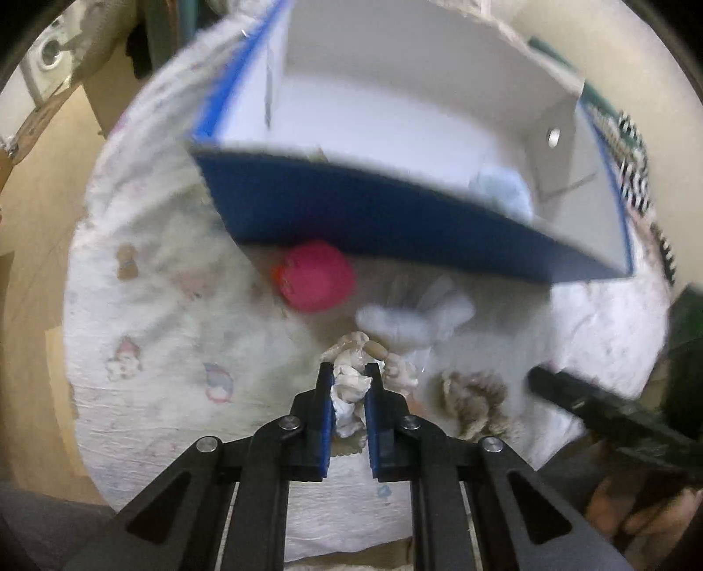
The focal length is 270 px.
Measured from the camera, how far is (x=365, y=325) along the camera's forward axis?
14.3 centimetres

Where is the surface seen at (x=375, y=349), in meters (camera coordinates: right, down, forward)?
(0.013, 0.025, 0.132)

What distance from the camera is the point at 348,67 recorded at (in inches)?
8.49

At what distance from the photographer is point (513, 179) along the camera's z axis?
0.606ft

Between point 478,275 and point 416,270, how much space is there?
0.218ft

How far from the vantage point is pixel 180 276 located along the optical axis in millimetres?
159

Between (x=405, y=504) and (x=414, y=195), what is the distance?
0.646ft

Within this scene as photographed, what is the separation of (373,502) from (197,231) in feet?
0.744

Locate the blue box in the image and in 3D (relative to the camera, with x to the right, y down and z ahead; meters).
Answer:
[374,215], at (0.012, -0.038, 0.119)

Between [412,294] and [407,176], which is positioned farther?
[412,294]

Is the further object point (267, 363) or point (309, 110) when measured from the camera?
point (309, 110)

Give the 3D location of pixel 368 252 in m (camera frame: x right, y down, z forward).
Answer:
(0.014, -0.032, 0.186)

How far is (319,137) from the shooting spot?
20.4 centimetres

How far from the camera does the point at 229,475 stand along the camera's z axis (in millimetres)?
62

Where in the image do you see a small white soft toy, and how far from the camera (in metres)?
(349,387), 0.106 metres

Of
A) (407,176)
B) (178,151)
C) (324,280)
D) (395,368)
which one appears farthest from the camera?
(178,151)

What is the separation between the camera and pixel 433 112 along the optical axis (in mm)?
239

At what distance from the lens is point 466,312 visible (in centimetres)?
17.1

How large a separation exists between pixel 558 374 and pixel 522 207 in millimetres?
145
